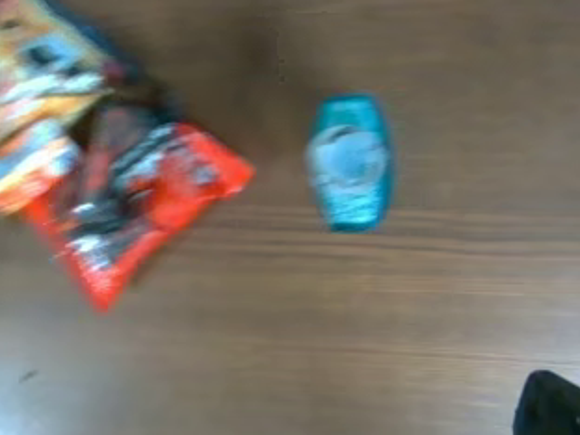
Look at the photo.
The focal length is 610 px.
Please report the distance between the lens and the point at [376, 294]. 45cm
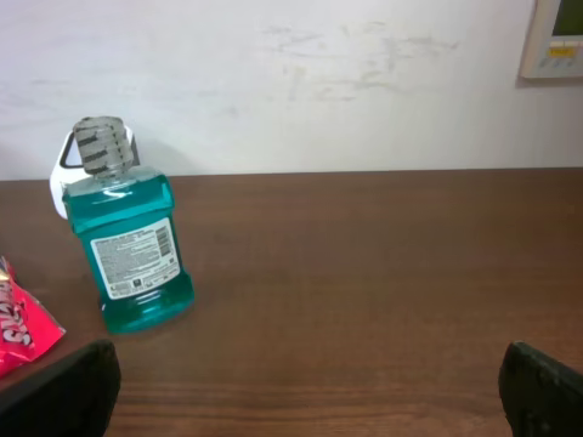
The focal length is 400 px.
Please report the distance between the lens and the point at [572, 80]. 56cm
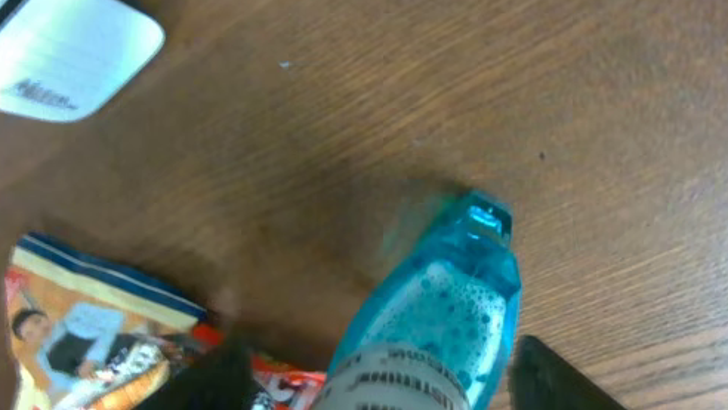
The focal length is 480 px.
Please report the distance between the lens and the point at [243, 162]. 27cm
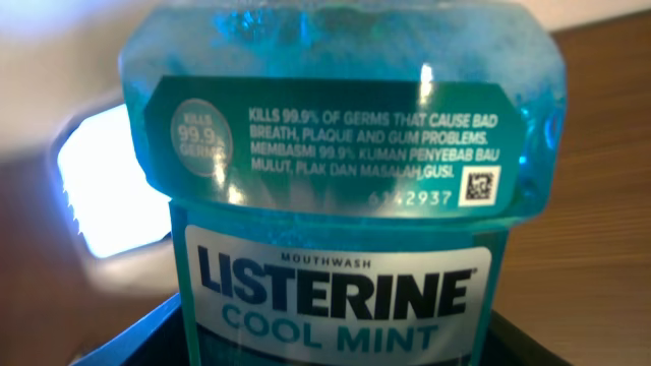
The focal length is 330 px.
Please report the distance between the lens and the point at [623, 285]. 18cm
